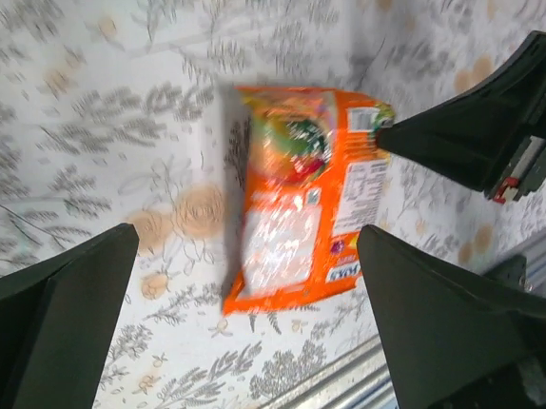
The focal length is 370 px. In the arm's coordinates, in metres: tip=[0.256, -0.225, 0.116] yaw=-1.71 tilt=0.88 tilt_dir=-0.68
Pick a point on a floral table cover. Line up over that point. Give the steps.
Floral table cover: at (97, 113)
Going straight down, the gripper lands at: (161, 193)
Gap right in the picture ≈ -0.036 m
Gap up in the picture ≈ 0.050 m
Picture right, in the arm's axes = (cos(yaw), sin(yaw)) = (cos(-1.71), sin(-1.71)) = (-0.139, -0.990)
Picture up, in the arm's axes = (-sin(yaw), cos(yaw)) = (0.990, -0.139)
Move = gap right × picture right + gap up × picture up = -0.036 × (-0.139, -0.990) + 0.050 × (0.990, -0.139) = (0.055, 0.029) m
Target = tip + move = (0.256, -0.225) + (0.055, 0.029) = (0.311, -0.196) m
Length of the move = √(0.055² + 0.029²) = 0.062 m
Lined up to begin with (within 0.02 m)? 0.062 ≥ 0.02, so no
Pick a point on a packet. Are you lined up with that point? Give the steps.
Packet: at (317, 166)
Going straight down, the gripper lands at: (161, 193)
Gap right in the picture ≈ 0.093 m
Gap up in the picture ≈ 0.016 m
Picture right, in the arm's axes = (cos(yaw), sin(yaw)) = (cos(-1.71), sin(-1.71)) = (-0.139, -0.990)
Picture up, in the arm's axes = (-sin(yaw), cos(yaw)) = (0.990, -0.139)
Move = gap right × picture right + gap up × picture up = 0.093 × (-0.139, -0.990) + 0.016 × (0.990, -0.139) = (0.003, -0.094) m
Target = tip + move = (0.256, -0.225) + (0.003, -0.094) = (0.259, -0.319) m
Length of the move = √(0.003² + (-0.094)²) = 0.094 m
Lined up (within 0.02 m)? 0.094 ≥ 0.02, so no
